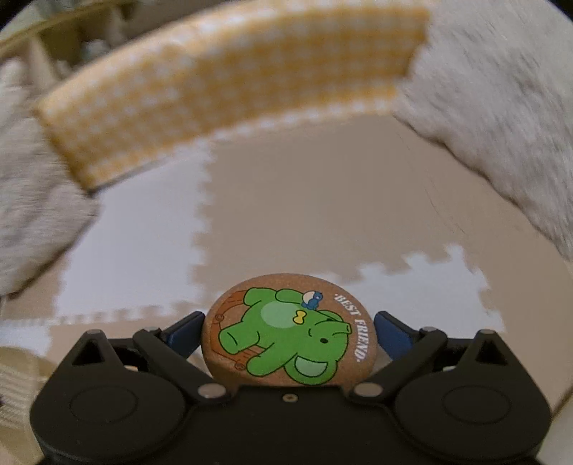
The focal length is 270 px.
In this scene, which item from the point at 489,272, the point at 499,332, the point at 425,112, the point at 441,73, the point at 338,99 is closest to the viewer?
the point at 499,332

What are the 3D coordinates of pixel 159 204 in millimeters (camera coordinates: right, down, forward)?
(-201, -68, 366)

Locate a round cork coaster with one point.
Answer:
(287, 340)

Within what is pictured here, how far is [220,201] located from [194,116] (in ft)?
0.53

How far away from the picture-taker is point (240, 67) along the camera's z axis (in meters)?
0.30

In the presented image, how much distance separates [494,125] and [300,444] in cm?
34.1

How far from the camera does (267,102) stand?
37.1 cm

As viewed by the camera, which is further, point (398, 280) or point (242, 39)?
point (242, 39)

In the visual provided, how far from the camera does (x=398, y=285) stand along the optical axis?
23.5 cm

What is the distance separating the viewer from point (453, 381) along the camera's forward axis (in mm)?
52

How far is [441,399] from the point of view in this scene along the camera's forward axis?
0.05 metres

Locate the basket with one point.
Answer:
(18,376)

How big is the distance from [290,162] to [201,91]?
17.5 cm

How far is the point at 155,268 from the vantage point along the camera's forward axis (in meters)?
0.30

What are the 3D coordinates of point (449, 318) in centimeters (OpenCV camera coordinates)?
(14.3, 6.3, 20.6)

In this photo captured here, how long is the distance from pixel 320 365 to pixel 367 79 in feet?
1.36

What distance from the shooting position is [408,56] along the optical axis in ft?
1.00

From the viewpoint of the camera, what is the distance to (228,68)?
11.86 inches

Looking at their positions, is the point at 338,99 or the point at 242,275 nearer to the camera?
the point at 242,275
